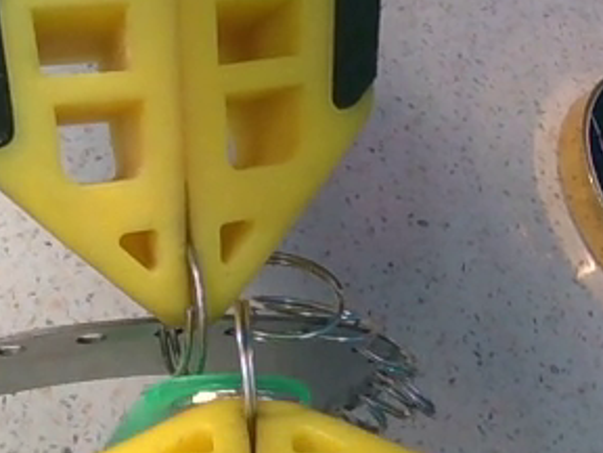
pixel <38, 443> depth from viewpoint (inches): 11.0
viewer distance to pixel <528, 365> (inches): 14.7
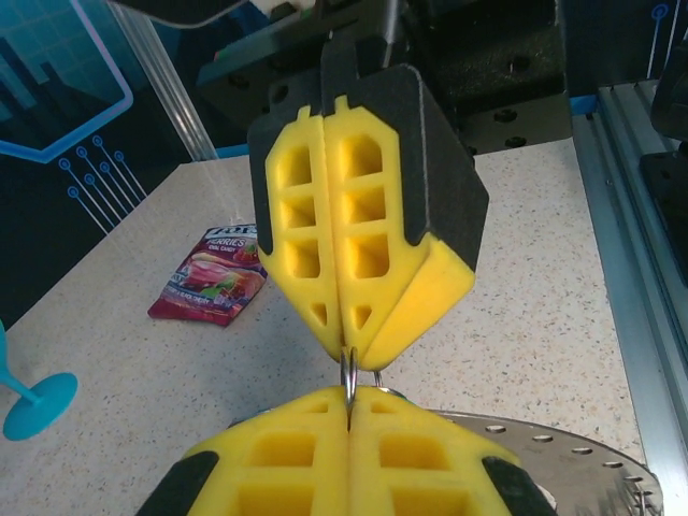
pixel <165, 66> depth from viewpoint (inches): 30.2
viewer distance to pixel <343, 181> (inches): 3.8
